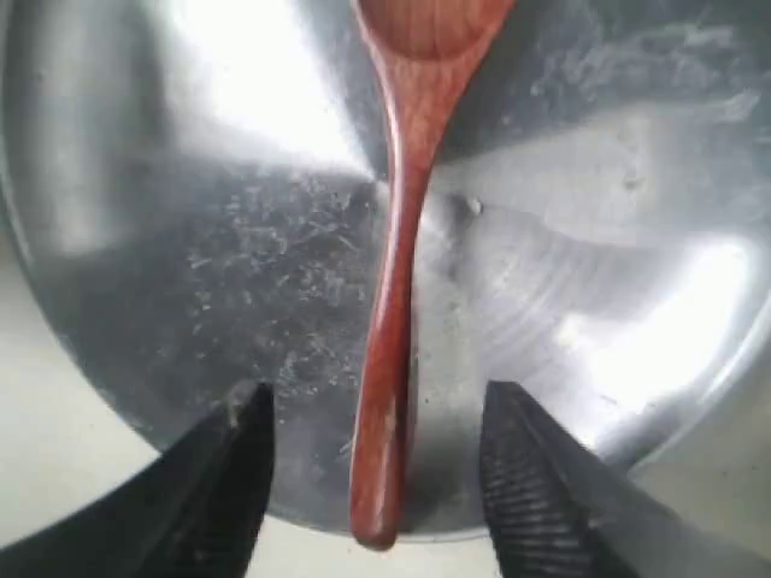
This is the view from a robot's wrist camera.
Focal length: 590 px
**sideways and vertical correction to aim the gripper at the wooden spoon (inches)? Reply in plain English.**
Before approaching the wooden spoon, the arm must first move 0.4 inches to the right and 2.8 inches up.

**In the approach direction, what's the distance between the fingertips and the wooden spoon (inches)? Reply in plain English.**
In the gripper's forward direction, the gap from the tips to the wooden spoon measures 1.1 inches.

